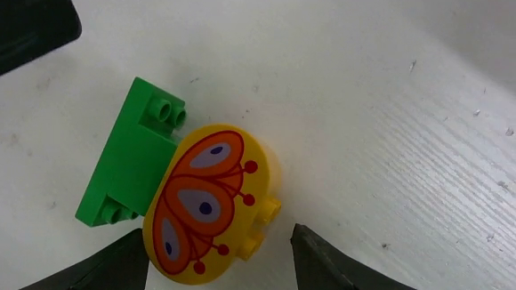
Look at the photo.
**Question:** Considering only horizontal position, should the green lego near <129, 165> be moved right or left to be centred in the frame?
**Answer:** right

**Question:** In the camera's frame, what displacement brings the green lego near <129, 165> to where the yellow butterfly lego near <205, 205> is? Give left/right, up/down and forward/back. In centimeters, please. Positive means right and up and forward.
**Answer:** (3.0, -1.5, -0.9)

